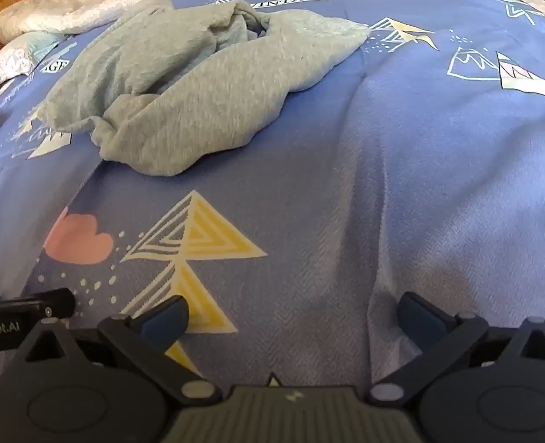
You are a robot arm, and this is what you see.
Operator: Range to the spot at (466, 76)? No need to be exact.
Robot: about 262 millimetres
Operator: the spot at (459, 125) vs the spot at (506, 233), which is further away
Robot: the spot at (459, 125)
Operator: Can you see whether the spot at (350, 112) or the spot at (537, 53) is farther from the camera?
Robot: the spot at (537, 53)
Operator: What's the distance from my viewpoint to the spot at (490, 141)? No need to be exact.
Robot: about 204 millimetres
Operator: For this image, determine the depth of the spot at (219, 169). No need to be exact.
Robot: about 228 millimetres
